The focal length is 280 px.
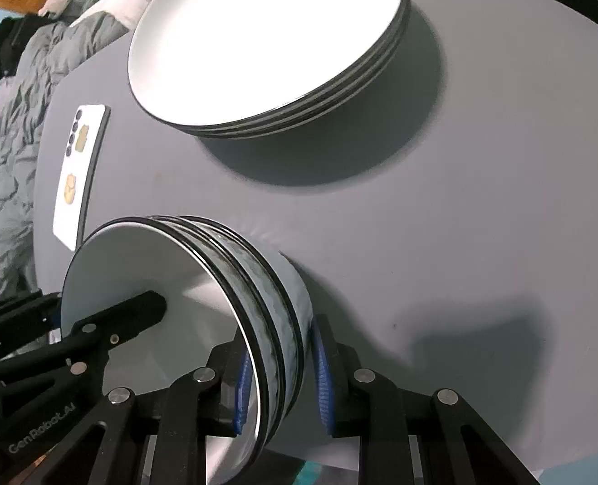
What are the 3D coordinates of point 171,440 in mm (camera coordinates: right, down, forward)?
(-29, 46, 48)

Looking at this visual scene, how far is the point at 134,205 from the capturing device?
19.5 centimetres

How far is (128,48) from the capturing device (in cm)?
19.8

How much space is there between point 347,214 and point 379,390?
0.095 meters

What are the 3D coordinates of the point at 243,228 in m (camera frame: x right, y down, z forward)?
(-0.033, -0.009, 0.166)

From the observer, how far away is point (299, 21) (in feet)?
0.444

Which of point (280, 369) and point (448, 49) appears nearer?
point (280, 369)

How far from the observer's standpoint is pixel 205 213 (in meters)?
0.174

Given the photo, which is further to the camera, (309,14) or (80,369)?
(309,14)

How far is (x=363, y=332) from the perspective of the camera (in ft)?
0.483

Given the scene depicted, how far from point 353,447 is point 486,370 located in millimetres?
100

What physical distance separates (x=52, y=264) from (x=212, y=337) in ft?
0.947

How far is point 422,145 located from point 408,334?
3.97 inches

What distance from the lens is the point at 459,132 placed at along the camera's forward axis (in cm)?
12.5

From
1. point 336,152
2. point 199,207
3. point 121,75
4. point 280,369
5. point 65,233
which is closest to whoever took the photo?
point 280,369

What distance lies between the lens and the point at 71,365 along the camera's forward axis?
0.240 feet

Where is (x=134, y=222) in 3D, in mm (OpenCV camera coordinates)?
(-61, -8, 92)

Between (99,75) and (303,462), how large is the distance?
1.378 feet

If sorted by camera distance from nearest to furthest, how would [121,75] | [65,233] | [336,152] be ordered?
[336,152] < [121,75] < [65,233]

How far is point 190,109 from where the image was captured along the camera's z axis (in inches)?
4.69

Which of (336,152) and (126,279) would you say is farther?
(336,152)

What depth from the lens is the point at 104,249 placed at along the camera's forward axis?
0.335 ft

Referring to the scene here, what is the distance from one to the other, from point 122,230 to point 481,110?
18.8cm
